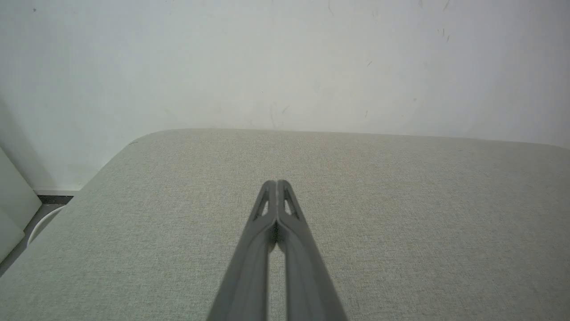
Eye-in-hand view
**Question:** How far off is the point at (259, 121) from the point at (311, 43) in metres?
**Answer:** approximately 0.240 m

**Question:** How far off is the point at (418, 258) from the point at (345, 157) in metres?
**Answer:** approximately 0.179 m

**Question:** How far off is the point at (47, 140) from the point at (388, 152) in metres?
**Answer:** approximately 0.933 m

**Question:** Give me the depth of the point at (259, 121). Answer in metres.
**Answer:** approximately 0.621 m

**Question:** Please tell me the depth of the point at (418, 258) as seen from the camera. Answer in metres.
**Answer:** approximately 0.209 m

